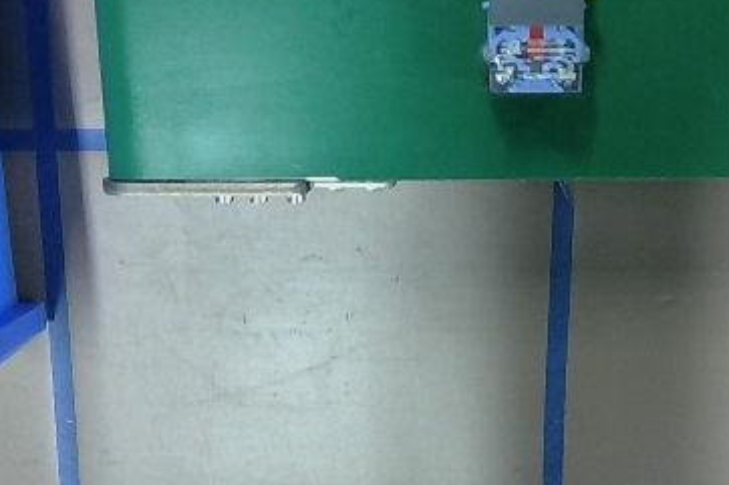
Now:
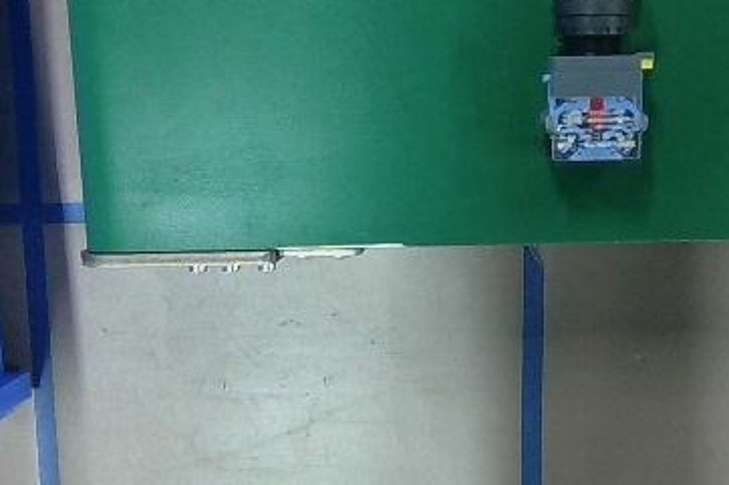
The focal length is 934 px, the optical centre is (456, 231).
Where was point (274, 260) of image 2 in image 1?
[304, 192]
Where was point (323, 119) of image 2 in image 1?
[358, 45]
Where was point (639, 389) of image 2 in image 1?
[666, 330]
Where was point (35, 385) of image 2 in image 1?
[50, 317]
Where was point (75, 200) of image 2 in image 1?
[91, 125]
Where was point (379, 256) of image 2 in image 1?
[409, 190]
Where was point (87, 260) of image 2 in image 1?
[109, 188]
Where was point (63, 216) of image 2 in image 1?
[78, 142]
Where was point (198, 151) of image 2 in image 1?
[226, 77]
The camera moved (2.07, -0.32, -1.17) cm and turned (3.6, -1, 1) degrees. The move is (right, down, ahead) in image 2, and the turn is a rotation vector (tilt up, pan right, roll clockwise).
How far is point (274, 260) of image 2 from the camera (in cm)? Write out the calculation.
Same point in image 1: (304, 192)
Lens distortion: small
Corrected for the turn = (304, 192) rotated by (-3.6, 1, -1) degrees = (321, 253)
Disparity in x = 321 - 274 = 47 px
Pixels from centre = 321 - 456 = -135 px
Depth = (focal length * move right - pixels from centre * move ahead) / disparity = (934 * 2.07 - (-135) * (-1.17)) / 47 = (1933.38 - 157.95) / 47 = 1775.43 / 47 = 37.8 cm
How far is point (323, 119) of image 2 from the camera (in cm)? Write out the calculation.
Same point in image 1: (358, 45)
Lens distortion: small
Corrected for the turn = (358, 45) rotated by (-3.6, 1, -1) degrees = (373, 107)
Disparity in x = 373 - 323 = 50 px
Pixels from centre = 373 - 456 = -83 px
Depth = (focal length * move right - pixels from centre * move ahead) / disparity = (934 * 2.07 - (-83) * (-1.17)) / 50 = (1933.38 - 97.11) / 50 = 1836.27 / 50 = 36.7 cm
